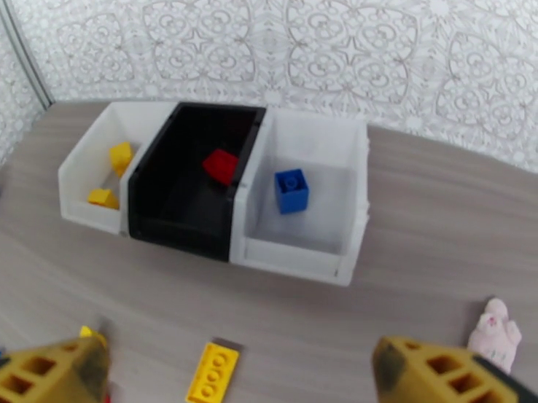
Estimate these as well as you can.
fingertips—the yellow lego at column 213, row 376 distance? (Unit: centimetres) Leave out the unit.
19.6

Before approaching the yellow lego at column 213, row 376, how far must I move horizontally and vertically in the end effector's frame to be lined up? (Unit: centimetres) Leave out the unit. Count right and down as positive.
[-3.0, 16.9]

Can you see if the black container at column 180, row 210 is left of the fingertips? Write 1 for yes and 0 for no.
1

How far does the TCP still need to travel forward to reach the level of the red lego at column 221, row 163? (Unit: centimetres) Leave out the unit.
30.8

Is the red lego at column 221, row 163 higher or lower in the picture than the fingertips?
higher

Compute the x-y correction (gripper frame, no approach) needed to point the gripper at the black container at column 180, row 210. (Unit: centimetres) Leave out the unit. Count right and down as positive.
[-8.0, 8.7]

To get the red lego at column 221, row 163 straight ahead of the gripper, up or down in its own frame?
down

